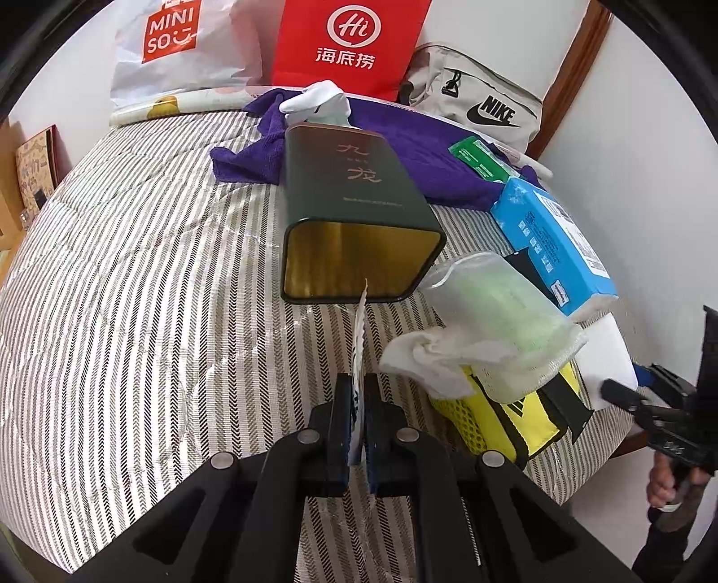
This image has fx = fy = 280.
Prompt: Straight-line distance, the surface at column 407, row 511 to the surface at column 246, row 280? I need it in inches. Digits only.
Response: 6.2

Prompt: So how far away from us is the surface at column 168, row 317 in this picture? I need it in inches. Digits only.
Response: 5.2

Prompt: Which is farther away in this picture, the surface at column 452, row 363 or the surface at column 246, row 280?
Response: surface at column 246, row 280

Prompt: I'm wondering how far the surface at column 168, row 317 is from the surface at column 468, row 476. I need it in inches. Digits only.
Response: 6.3

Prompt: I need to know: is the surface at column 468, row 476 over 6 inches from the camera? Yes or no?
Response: no

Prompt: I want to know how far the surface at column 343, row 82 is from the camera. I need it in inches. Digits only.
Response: 13.7

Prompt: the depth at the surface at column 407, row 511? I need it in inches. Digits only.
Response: 4.3

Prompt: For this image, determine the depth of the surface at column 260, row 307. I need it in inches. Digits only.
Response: 5.9

